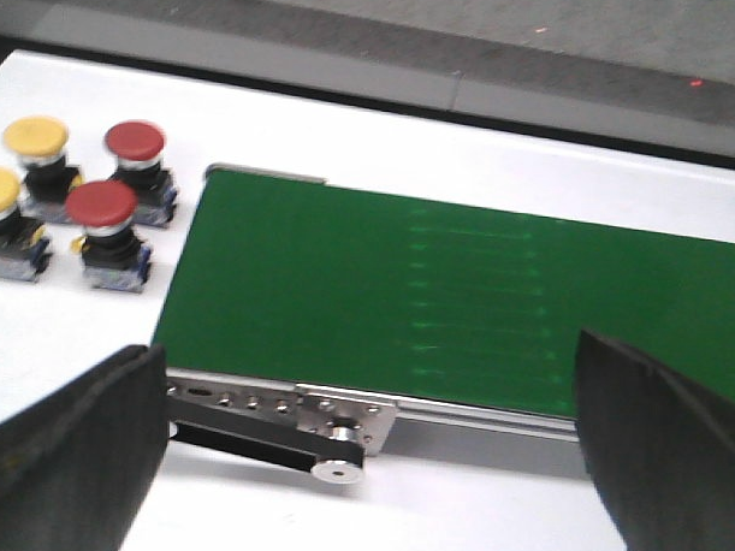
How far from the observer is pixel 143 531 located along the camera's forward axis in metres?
0.311

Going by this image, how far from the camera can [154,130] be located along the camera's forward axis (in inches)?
15.33

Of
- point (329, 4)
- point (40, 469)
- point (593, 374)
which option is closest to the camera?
point (40, 469)

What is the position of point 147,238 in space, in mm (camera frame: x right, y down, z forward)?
(-158, -27, 426)

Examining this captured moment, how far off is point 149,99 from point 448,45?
0.882 ft

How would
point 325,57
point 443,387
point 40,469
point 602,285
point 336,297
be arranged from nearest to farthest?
point 40,469 → point 443,387 → point 336,297 → point 602,285 → point 325,57

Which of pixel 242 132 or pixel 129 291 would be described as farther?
pixel 242 132

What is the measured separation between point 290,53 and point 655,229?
1.175 feet

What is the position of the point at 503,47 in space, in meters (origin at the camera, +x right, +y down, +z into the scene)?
(0.116, -0.195, 0.497)

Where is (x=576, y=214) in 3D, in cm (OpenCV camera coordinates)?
(18.2, -5.3, 51.1)

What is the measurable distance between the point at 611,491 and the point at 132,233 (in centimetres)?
33.7

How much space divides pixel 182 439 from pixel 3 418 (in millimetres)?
117

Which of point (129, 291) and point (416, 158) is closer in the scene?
point (129, 291)

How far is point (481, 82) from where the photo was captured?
531 millimetres

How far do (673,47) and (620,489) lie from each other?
1.822ft

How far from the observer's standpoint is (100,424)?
3.13 inches

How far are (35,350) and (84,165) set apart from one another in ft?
0.545

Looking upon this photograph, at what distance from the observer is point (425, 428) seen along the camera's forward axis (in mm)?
366

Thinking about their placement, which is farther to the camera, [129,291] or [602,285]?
[129,291]

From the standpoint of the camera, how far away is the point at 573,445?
37.3cm

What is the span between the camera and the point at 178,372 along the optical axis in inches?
11.48

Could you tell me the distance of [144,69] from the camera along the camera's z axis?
0.558m

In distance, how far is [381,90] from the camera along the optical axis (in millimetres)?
553
